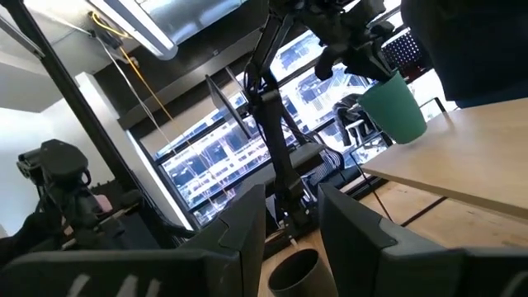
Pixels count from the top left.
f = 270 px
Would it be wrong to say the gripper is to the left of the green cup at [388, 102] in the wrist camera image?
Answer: no
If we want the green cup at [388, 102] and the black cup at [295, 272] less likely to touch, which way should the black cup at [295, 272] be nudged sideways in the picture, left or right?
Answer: left
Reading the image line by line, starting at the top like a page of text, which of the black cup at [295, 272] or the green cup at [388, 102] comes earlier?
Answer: the green cup
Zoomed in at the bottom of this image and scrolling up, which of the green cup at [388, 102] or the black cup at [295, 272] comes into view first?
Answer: the black cup
